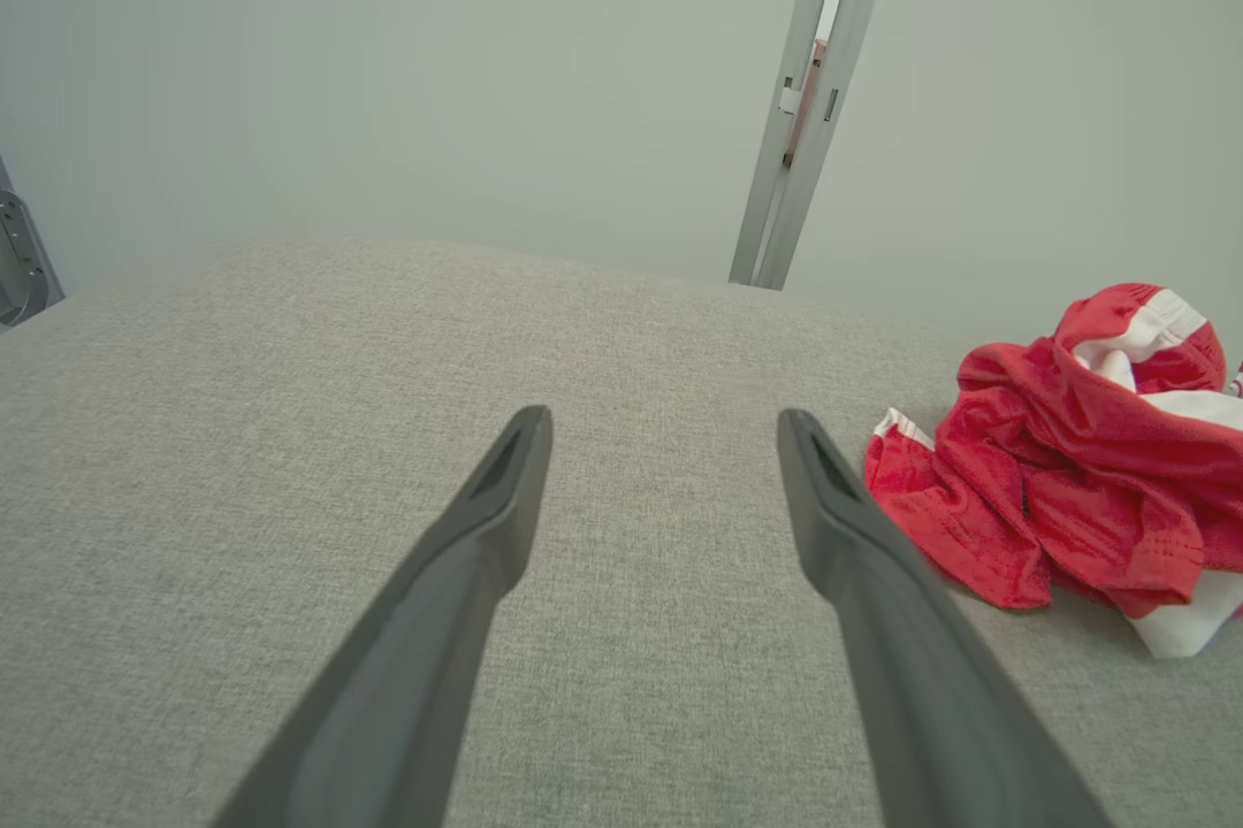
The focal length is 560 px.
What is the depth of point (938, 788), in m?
0.053
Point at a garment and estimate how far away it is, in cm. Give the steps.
Location: (1107, 472)
Opposite edges: (971, 591), (1228, 395)
Size in the image = sqrt((1228 - 971)**2 + (591 - 395)**2) = 323 px
True size ~ 12.0 cm
Depth = focal length * true size / size in the image = 560 * 12.0 / 323 = 20.8 cm
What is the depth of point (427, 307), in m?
0.344
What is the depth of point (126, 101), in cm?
66.0
